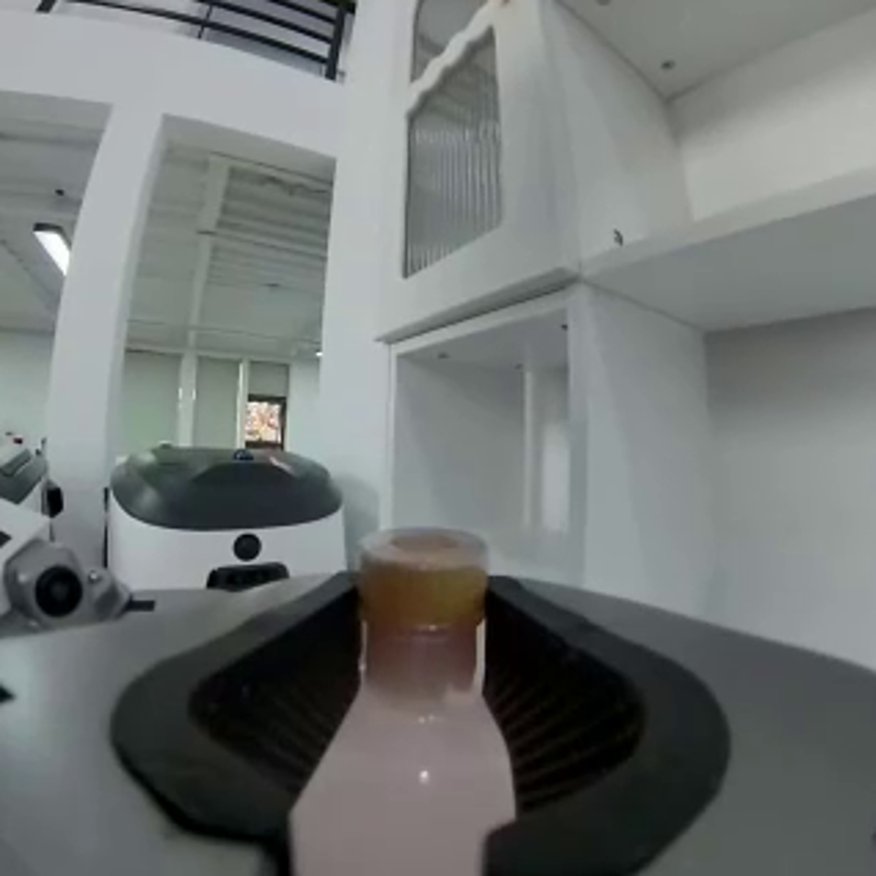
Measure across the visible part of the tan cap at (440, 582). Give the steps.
Physical span: about 3.0 cm
Edge pixels: (359, 582), (486, 582)
Span in pixels = 486 - 359 = 127 px
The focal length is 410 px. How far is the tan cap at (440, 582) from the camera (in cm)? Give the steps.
Distance = focal length * physical span / span in pixels = 410 * 3.0 / 127 = 9.7 cm
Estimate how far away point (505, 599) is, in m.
0.09
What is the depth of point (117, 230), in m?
1.24
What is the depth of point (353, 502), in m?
1.23
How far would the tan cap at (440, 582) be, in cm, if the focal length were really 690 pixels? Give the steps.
Distance = focal length * physical span / span in pixels = 690 * 3.0 / 127 = 16.3 cm
